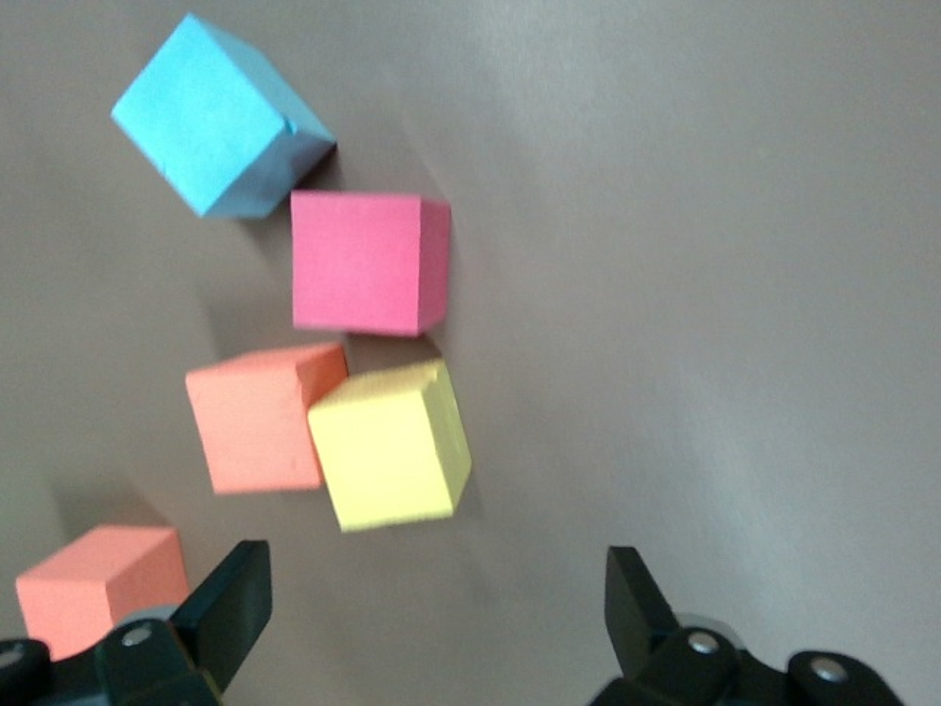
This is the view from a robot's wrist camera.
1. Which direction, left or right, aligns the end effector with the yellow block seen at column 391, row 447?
Left
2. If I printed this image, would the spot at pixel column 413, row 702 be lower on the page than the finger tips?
Yes
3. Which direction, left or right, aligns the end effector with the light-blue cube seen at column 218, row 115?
Left
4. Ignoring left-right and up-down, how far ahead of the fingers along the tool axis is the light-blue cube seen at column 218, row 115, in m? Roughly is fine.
About 0.10 m
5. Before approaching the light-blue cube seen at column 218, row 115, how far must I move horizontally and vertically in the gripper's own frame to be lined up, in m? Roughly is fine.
Left: 0.10 m, up: 0.16 m
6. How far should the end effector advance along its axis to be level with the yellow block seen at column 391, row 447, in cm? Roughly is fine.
About 11 cm
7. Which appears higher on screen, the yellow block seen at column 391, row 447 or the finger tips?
The yellow block seen at column 391, row 447
